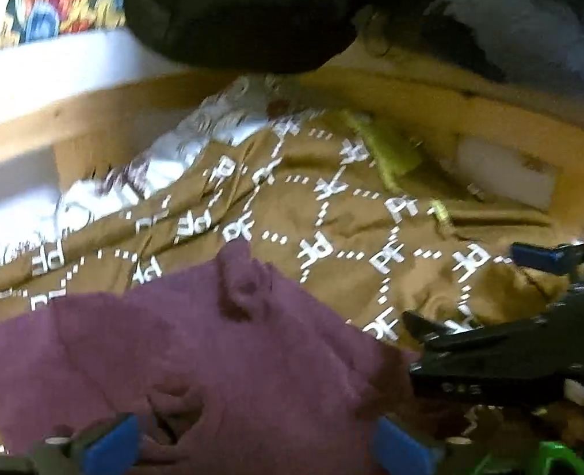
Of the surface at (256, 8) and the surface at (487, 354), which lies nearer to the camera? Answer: The surface at (487, 354)
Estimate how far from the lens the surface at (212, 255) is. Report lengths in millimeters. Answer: 385 mm
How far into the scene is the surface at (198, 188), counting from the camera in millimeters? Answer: 408 mm
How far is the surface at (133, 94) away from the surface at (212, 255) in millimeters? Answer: 297 mm
